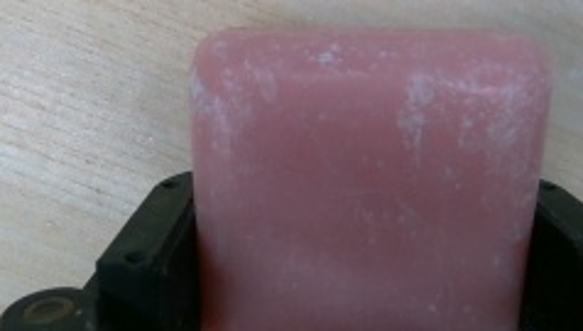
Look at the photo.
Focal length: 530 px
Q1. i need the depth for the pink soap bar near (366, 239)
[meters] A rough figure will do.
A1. 0.07 meters

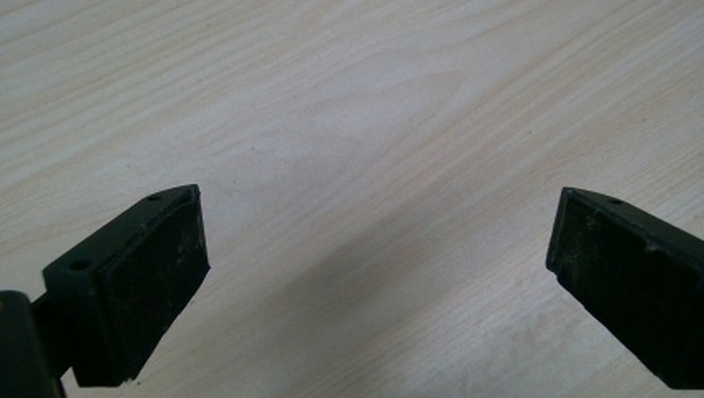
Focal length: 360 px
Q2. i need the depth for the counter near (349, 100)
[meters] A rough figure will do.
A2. 0.16 meters

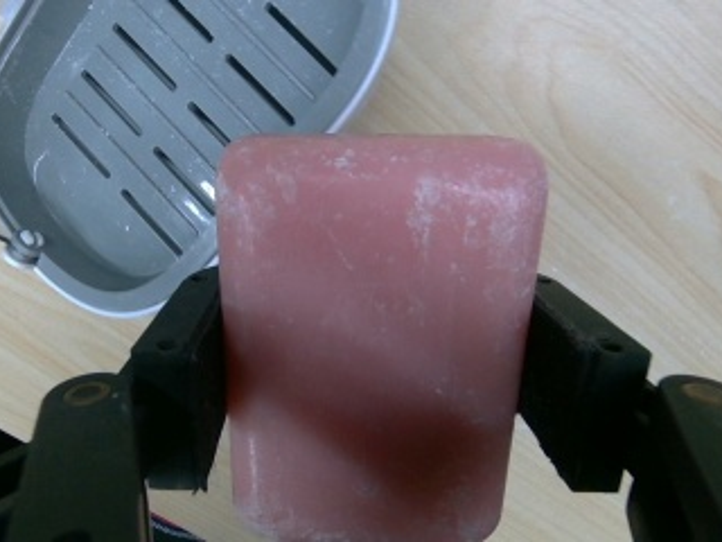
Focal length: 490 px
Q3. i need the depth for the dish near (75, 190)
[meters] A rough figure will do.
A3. 0.14 meters

